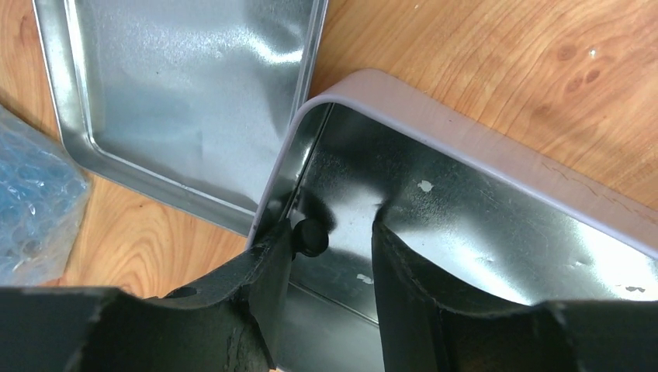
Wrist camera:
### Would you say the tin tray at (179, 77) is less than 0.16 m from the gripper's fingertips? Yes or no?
yes

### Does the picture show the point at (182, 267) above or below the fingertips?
below

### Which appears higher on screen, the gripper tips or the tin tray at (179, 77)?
the tin tray at (179, 77)

